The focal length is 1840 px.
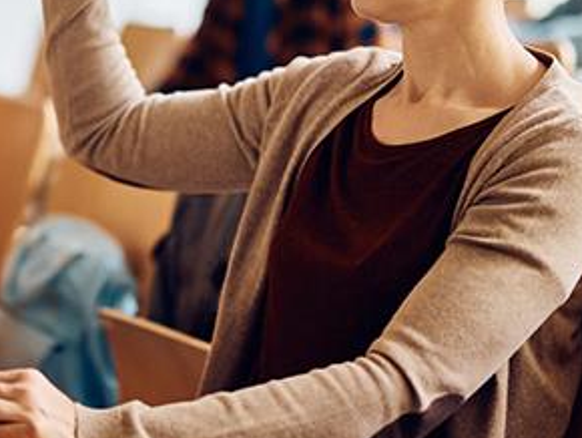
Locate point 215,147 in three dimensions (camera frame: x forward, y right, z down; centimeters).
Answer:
(235, -10, -9)

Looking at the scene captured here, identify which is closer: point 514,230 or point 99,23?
point 514,230

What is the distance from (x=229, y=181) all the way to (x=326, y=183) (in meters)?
0.22

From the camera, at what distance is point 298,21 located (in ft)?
12.6

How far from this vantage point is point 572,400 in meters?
2.08

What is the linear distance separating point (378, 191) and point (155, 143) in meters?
0.36

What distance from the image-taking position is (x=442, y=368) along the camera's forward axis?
6.14 feet

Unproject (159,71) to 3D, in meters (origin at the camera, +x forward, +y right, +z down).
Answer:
(4.72, -0.34, -0.38)

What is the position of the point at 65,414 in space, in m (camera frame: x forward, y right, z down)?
(1.81, -0.22, 0.19)

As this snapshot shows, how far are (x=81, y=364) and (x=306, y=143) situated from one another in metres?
1.54

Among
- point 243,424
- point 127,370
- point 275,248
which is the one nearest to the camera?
point 243,424

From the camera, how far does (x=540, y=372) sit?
204cm

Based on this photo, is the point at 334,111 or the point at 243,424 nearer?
the point at 243,424

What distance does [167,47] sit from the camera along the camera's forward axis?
4.85 metres

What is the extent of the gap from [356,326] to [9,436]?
1.55ft

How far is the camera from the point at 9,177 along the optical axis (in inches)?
156

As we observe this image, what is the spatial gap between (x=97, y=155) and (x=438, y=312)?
0.66m

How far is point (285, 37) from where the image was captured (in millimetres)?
3825

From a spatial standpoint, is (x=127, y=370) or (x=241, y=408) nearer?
(x=241, y=408)

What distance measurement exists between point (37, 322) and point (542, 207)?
189cm

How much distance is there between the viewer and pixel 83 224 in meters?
3.85

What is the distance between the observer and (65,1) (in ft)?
7.61

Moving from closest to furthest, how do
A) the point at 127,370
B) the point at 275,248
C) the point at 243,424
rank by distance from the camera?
the point at 243,424
the point at 275,248
the point at 127,370
